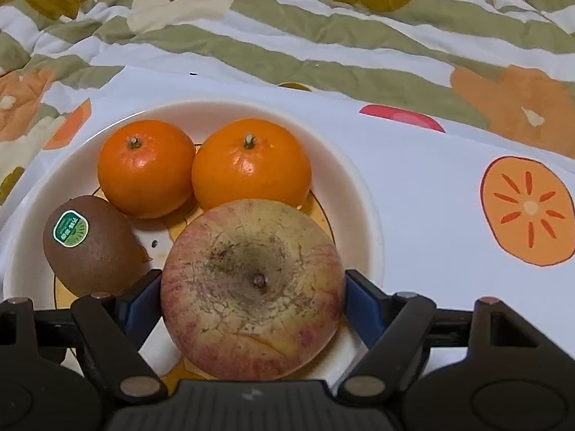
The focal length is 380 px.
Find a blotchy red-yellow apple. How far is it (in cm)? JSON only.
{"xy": [252, 289], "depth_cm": 11.4}
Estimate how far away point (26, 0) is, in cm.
74.4
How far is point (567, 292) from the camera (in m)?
0.16
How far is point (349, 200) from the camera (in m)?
0.19
